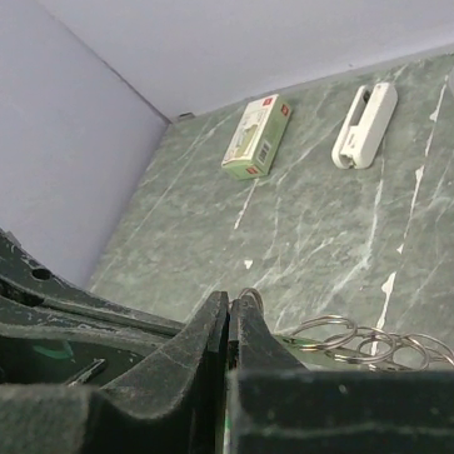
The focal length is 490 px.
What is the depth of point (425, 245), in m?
0.431
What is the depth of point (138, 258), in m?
0.711
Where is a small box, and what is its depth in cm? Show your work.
Position in the image: (249, 155)
Endpoints: (239, 179), (277, 94)
Size in pixels = √((277 − 239)² + (179 − 94)²) = 93 px
True size ≈ 12.3 cm
Distance = focal length × true size / size in pixels = 490 × 12.3 / 93 = 64.8 cm
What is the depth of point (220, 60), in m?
0.726
